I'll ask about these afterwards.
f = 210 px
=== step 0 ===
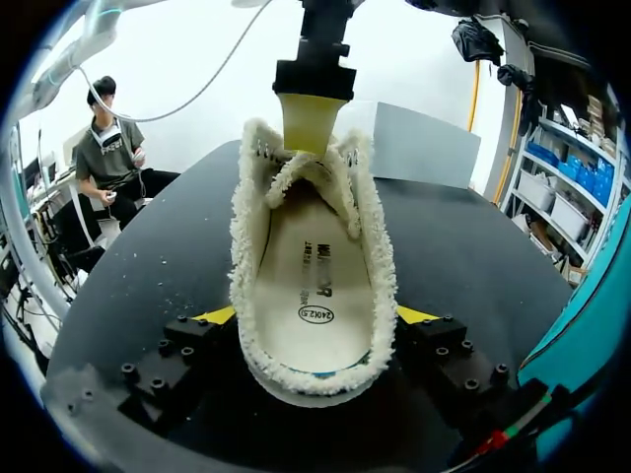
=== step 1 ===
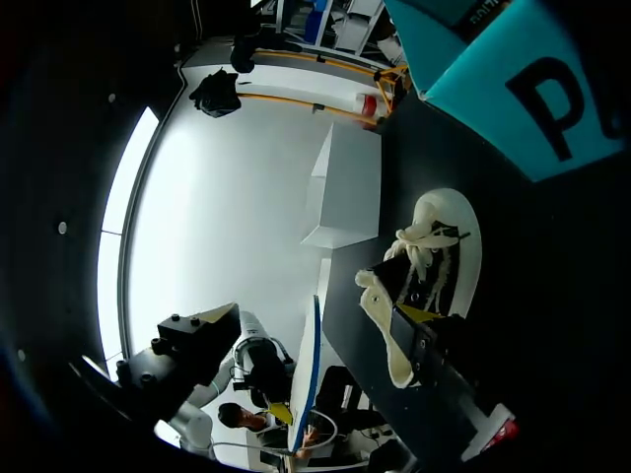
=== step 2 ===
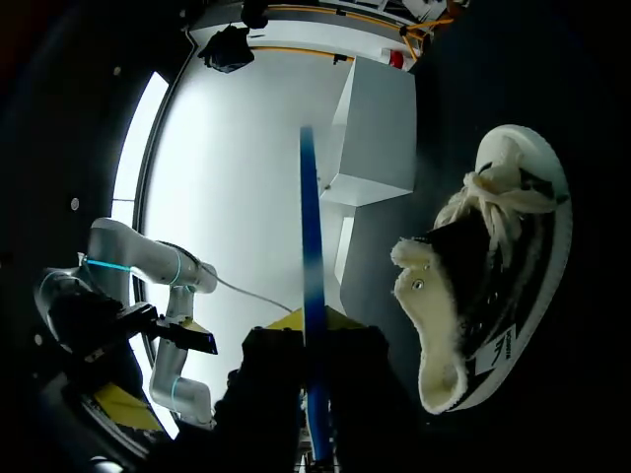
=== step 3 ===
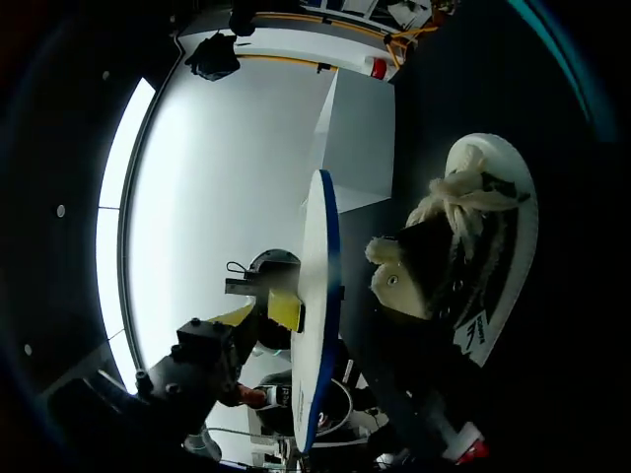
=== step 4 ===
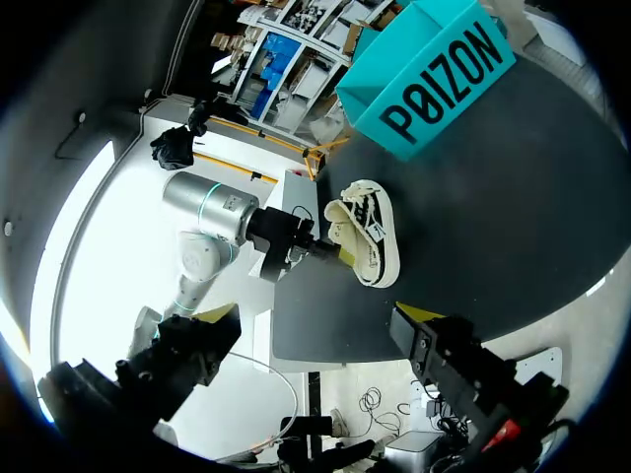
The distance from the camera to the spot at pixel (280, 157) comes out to 93.5 in.
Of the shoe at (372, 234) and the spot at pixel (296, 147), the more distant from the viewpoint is the spot at pixel (296, 147).
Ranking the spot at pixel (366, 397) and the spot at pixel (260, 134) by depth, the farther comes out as the spot at pixel (260, 134).
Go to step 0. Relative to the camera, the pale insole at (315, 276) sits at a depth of 4.4 in.
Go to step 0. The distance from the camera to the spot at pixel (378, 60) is 42.1 in.
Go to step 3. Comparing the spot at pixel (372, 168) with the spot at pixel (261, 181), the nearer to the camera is the spot at pixel (372, 168).
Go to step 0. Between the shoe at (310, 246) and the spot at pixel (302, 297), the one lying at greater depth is the shoe at (310, 246).
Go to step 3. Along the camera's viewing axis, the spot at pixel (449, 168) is 6.2 in out.
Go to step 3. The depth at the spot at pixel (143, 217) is 56.0 in.
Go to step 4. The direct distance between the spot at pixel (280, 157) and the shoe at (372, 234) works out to 89.5 in.
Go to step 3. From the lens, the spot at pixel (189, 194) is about 58.2 in away.
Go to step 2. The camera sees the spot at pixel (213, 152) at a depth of 58.9 in.
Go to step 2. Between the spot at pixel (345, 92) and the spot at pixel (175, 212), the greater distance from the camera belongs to the spot at pixel (175, 212).
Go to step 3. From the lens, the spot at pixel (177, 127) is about 55.5 in away.
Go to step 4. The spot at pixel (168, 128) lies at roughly 70.1 in from the camera.
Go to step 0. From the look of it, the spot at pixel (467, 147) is 13.5 in from the camera.
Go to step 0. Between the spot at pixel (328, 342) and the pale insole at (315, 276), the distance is 1.6 in.
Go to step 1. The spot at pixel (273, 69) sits 61.8 in from the camera.
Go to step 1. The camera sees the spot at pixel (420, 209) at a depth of 8.5 in.
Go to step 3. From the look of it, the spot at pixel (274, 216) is 62.6 in from the camera.
